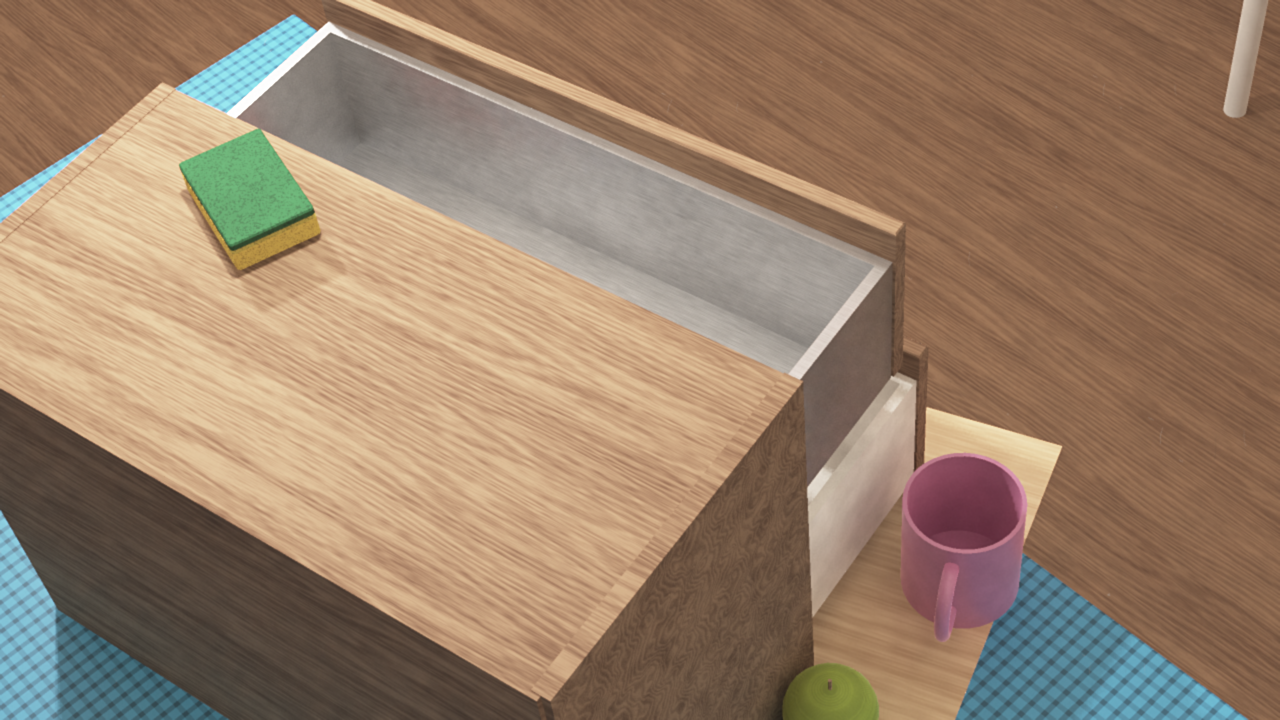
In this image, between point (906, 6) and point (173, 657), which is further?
point (906, 6)

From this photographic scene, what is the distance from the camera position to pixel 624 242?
1.372 metres

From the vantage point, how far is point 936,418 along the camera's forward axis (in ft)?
4.896

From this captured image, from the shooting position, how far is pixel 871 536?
1430mm

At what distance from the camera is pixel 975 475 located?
1368mm

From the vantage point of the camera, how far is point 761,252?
1284 mm

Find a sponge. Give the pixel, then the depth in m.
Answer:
(249,198), 1.216 m

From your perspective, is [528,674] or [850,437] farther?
[850,437]

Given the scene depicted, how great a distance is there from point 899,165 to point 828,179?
3.64 inches

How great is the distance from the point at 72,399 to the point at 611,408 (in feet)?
1.039

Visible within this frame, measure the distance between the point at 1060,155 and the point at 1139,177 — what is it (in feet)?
0.335

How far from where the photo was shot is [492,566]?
3.464 feet

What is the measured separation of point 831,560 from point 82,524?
0.496 m

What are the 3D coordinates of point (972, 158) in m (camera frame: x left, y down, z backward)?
(-0.421, -0.255, -2.514)

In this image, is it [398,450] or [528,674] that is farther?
[398,450]

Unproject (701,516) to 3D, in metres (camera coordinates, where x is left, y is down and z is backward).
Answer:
(-0.033, 0.084, -1.070)

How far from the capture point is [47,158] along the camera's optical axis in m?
2.666

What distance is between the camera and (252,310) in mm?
1189
